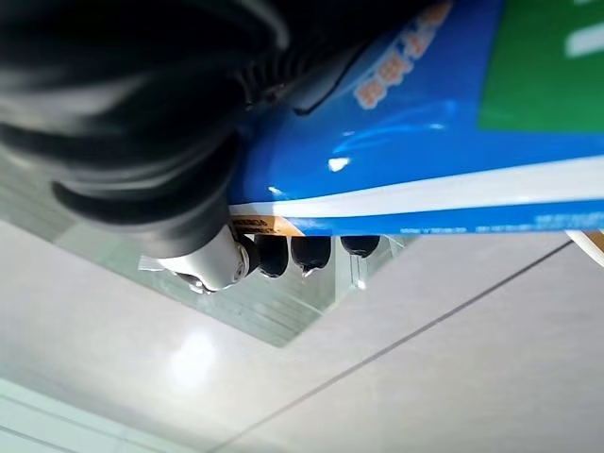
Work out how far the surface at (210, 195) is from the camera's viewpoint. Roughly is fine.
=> Roughly 7 cm
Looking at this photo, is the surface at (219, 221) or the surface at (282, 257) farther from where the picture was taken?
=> The surface at (282, 257)
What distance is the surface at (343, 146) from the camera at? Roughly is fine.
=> Roughly 6 cm
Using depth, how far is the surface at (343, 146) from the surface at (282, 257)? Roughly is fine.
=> Roughly 9 cm
